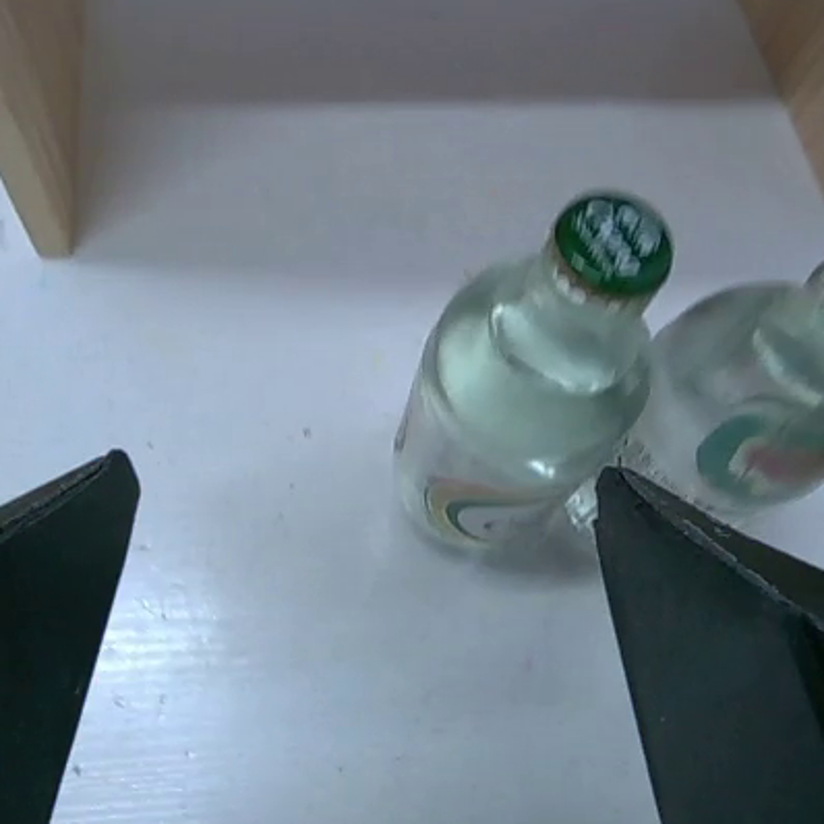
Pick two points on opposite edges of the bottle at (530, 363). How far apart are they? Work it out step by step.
True span ≈ 5.8 cm
Edge pixels: (447, 305), (623, 429)
Span in pixels = √((623 - 447)² + (429 - 305)²) = 215 px
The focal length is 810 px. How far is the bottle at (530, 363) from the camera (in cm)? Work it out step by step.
Depth = focal length × true span / span in pixels = 810 × 5.8 / 215 = 21.9 cm
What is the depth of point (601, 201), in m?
0.180
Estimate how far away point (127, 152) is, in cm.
37.4
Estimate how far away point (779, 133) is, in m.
0.433
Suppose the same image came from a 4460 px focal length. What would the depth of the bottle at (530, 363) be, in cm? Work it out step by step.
Depth = focal length × true span / span in pixels = 4460 × 5.8 / 215 = 120.3 cm
